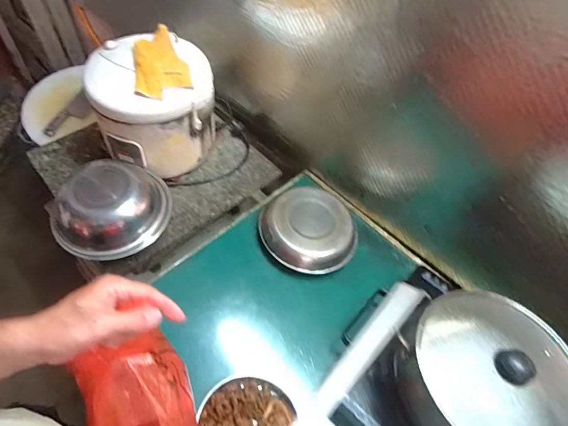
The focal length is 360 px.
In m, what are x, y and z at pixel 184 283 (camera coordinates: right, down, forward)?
(-0.194, 0.136, 0.687)

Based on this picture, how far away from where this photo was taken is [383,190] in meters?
0.871

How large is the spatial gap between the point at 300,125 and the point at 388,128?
221 millimetres

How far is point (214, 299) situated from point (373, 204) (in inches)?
17.06

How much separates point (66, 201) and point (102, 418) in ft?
1.357

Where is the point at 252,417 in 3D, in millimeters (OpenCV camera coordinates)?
(-50, 317, 560)

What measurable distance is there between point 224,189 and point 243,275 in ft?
0.773

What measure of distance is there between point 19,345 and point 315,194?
586mm

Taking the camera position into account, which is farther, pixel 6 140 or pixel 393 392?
pixel 6 140

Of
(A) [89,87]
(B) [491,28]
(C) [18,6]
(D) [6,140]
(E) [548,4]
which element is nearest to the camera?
(E) [548,4]

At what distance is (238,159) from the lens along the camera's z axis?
36.10 inches

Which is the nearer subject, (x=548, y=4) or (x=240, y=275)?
(x=548, y=4)

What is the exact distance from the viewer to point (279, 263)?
752 millimetres

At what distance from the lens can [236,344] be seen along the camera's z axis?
0.632 metres

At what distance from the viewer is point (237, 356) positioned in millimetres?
616

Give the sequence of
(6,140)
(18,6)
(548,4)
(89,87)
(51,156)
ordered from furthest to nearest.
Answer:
(6,140)
(18,6)
(51,156)
(89,87)
(548,4)

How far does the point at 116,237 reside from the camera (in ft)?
2.151

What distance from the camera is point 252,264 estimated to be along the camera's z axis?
746 mm

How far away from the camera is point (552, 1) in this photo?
47.2 cm

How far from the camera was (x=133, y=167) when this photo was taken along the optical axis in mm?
735

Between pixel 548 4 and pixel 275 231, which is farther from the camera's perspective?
pixel 275 231

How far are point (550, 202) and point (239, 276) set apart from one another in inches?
20.85

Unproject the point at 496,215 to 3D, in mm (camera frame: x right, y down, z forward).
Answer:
(422, 6, 772)
